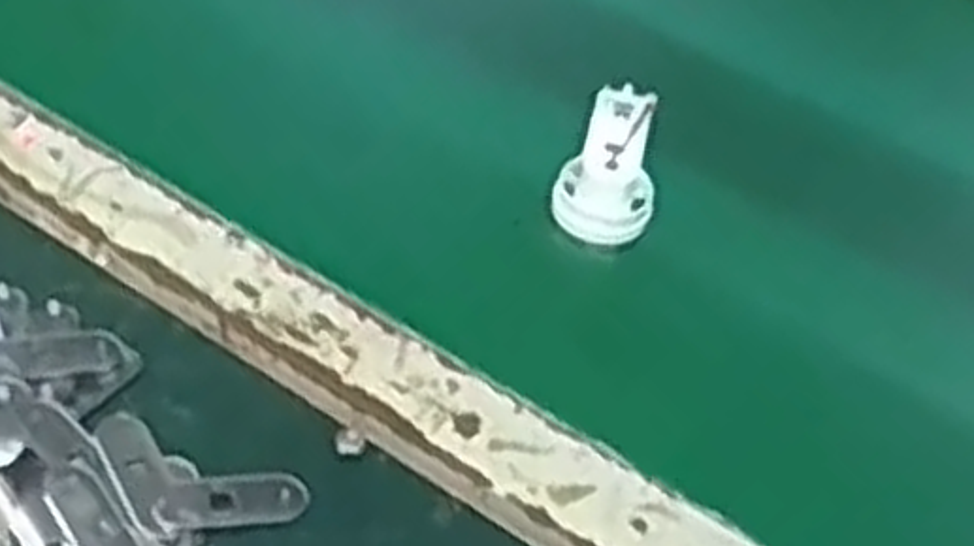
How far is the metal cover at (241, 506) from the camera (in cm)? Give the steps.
Edge pixels: (152, 508), (310, 497)
True size ~ 5.3 cm
Size in pixels = sqrt((310 - 152)**2 + (508 - 497)**2) = 158 px
Focal length ~ 1400 px
Distance from the camera = focal length * true size / size in pixels = 1400 * 5.3 / 158 = 47.0 cm
